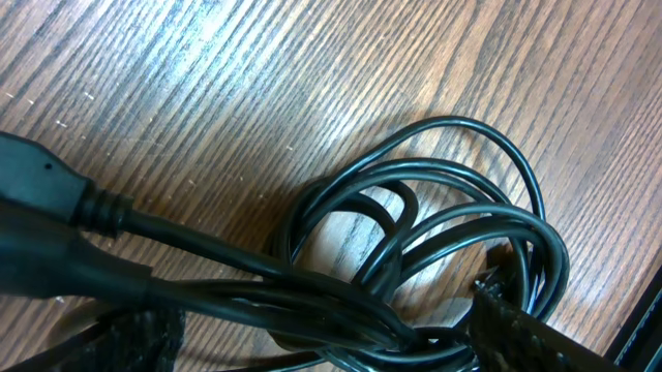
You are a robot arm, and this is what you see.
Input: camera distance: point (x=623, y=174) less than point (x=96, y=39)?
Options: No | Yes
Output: No
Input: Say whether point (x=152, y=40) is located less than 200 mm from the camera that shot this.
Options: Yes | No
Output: Yes
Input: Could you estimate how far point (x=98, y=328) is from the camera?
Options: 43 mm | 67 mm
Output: 67 mm
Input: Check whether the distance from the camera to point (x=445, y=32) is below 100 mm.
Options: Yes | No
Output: No
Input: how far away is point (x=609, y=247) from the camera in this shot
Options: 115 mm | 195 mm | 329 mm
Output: 195 mm
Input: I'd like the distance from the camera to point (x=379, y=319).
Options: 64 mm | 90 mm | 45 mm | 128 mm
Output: 90 mm
